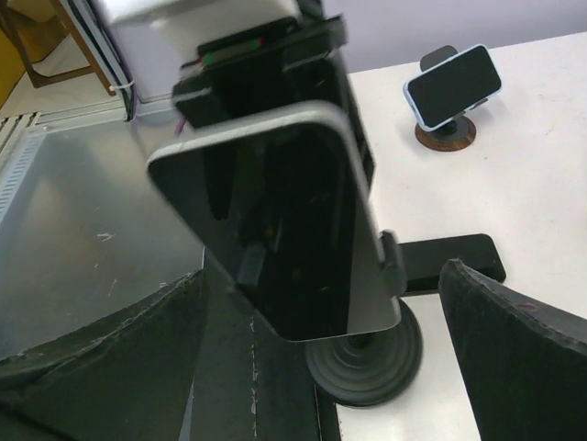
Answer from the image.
In this image, the depth of the phone at pixel (293, 220) is roughly 15.0 cm.
Along the camera's viewing axis, the surface at (63, 244) is 60.0 cm out.
Measured point to point, the surface at (465, 56) and the phone at pixel (293, 220) are 51.2 cm apart.
Depth-wise, of the surface at (365, 246) and the surface at (458, 109), the nearer is the surface at (365, 246).
